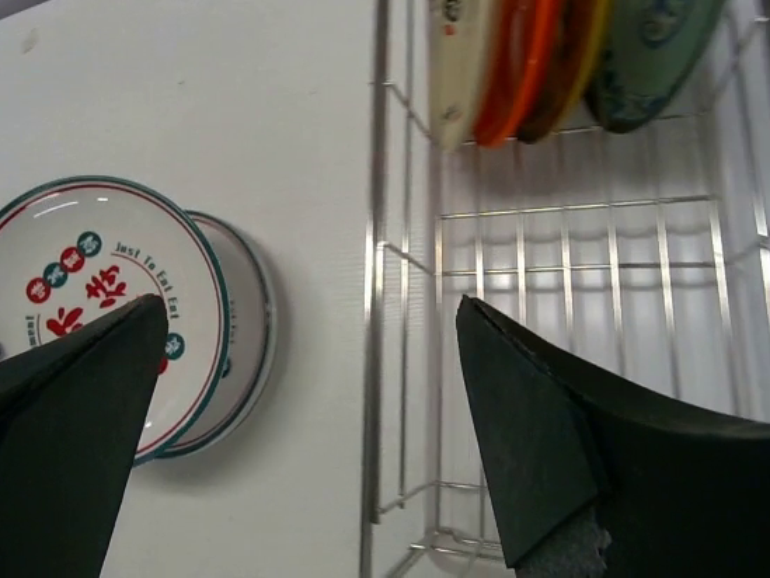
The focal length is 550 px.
Hit the teal plate at column 664, row 3 sideways toward the farthest side edge of the frame. Which way is that, right or left?
left
Gust hitting the orange-red plate at column 523, row 16 on its outward-facing side: would it move left or right in the photo?
left
